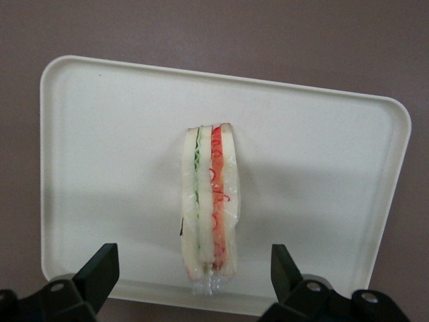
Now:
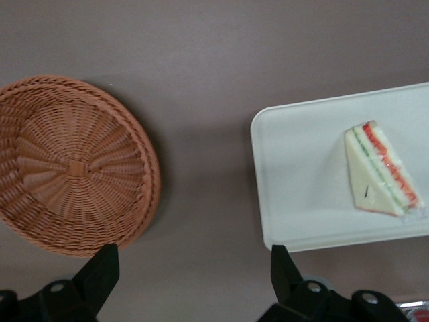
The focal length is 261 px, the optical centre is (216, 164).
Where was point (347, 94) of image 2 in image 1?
[200, 73]
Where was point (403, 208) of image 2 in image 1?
[203, 264]
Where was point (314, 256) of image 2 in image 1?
[120, 310]
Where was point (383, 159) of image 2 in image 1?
[212, 180]
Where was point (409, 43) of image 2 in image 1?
[297, 23]
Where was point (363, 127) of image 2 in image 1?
[214, 129]
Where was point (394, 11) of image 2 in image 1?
out of view
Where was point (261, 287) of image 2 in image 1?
out of view
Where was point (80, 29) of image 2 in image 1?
out of view
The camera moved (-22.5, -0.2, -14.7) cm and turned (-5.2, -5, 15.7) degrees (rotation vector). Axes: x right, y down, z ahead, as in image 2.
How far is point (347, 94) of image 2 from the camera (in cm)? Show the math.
Same point in image 1: (200, 73)
Lens distortion: small
With the camera's turn undone = (200, 73) rotated by (5.2, 5, -15.7) degrees = (194, 51)
Disparity in x = 194 − 347 = -153 px
Pixels from centre = 194 − 216 = -22 px
Depth = (focal length × move right − pixels from centre × move ahead) ÷ disparity = (261 × (-22.5) − (-22) × (-14.7)) ÷ (-153) = (-5872.5 − 323.4) ÷ (-153) = -6195.9 ÷ (-153) = 40.5 cm
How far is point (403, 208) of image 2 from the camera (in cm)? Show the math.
Same point in image 1: (203, 264)
Lens distortion: small
With the camera's turn undone = (203, 264) rotated by (5.2, 5, -15.7) degrees = (249, 235)
Disparity in x = 249 − 403 = -154 px
Pixels from centre = 249 − 216 = 33 px
Depth = (focal length × move right − pixels from centre × move ahead) ÷ disparity = (261 × (-22.5) − 33 × (-14.7)) ÷ (-154) = (-5872.5 − (-485.1)) ÷ (-154) = -5387.4 ÷ (-154) = 35.0 cm
